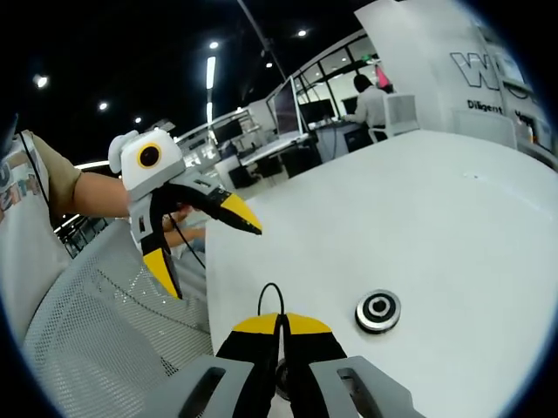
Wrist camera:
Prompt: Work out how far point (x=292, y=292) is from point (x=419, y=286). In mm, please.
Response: 147 millimeters

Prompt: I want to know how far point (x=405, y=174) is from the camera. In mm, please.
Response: 355 millimeters

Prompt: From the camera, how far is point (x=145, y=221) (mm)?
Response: 150 millimeters

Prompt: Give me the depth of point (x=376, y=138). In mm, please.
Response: 1523 millimeters

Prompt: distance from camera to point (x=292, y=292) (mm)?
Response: 209 millimeters

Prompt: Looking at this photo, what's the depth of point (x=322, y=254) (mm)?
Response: 247 millimeters

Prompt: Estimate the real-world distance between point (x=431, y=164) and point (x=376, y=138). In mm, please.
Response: 1454 millimeters

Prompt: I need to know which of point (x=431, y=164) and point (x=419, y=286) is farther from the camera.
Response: point (x=431, y=164)

